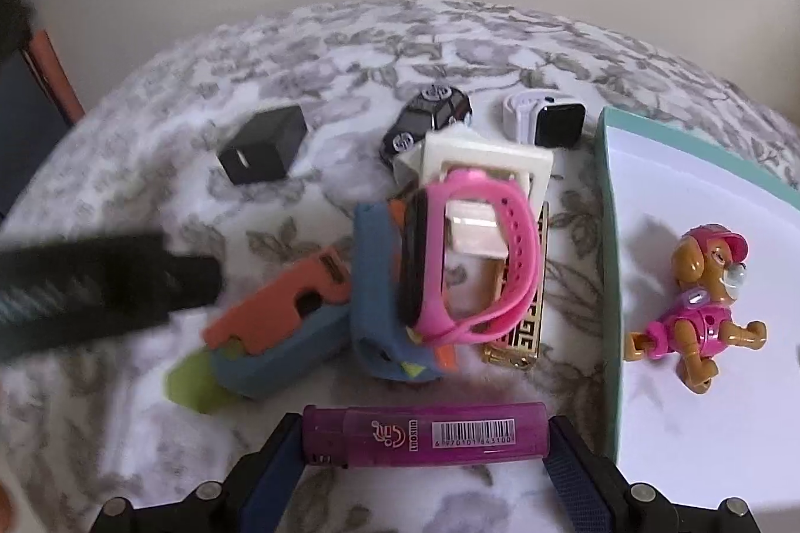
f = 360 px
Query: Were the white smartwatch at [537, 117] exchanged with an item placed at the very middle of the picture, in which direction, right or left, would the item be carried?
Result: right
Query: Tapping the white smartwatch on its right edge sends it which way, away from the centre or toward the centre of the image?
Result: toward the centre
